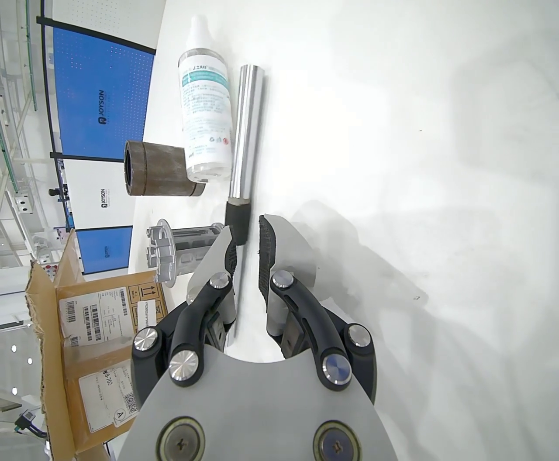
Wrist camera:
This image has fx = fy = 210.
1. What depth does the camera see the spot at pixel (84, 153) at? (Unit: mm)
2574 mm
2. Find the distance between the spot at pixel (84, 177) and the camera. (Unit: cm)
278 cm
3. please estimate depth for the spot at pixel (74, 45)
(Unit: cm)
179 cm
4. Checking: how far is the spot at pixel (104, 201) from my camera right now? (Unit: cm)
318 cm
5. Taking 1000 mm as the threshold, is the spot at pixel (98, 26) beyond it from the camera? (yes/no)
yes
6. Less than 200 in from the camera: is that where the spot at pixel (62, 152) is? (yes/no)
yes
